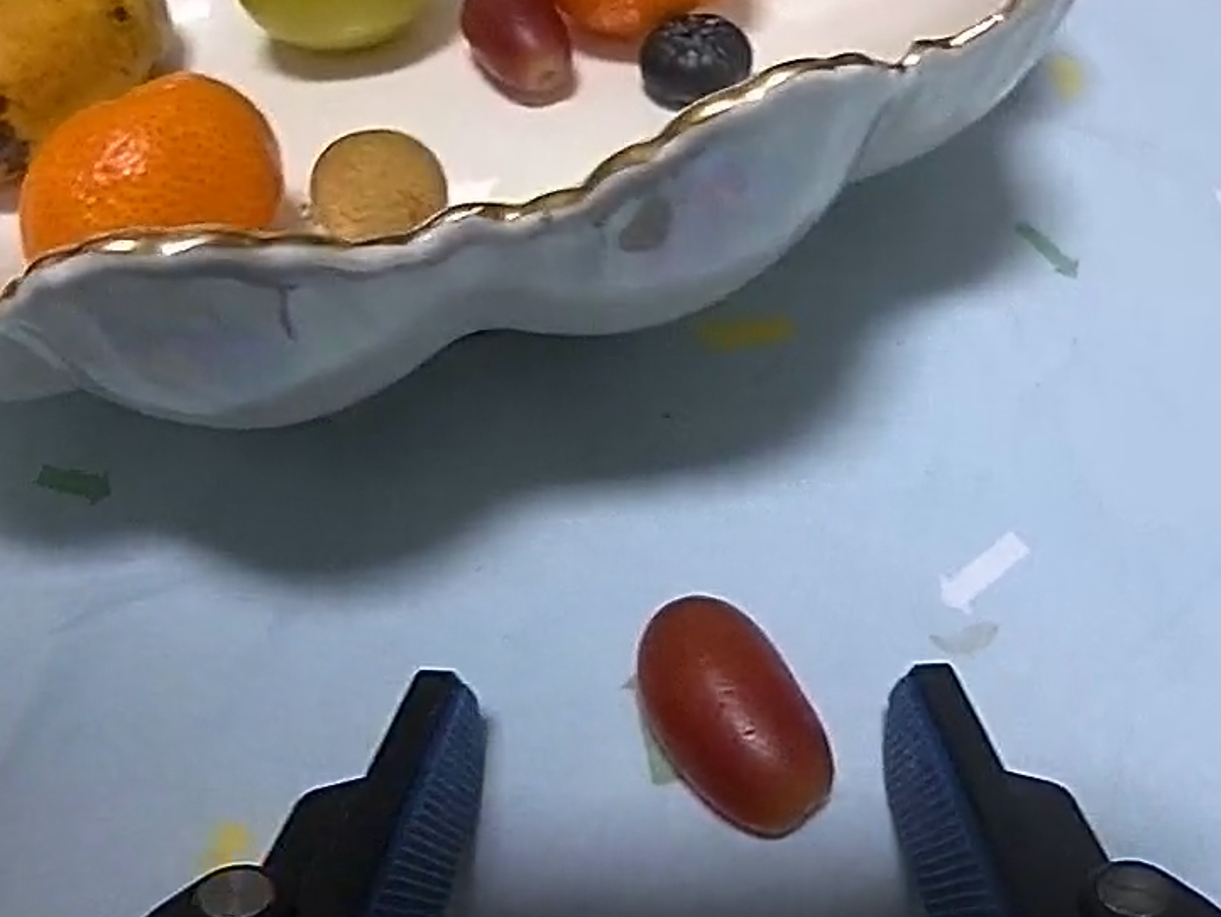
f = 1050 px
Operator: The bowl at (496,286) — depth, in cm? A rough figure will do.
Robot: Close to 11 cm.
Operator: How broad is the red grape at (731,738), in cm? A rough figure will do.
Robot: 2 cm wide.
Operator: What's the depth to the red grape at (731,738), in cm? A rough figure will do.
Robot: Roughly 11 cm from the viewpoint.
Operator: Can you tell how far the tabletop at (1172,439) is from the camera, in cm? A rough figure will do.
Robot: Depth: 15 cm.
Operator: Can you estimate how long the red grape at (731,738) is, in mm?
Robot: Looks like 31 mm.
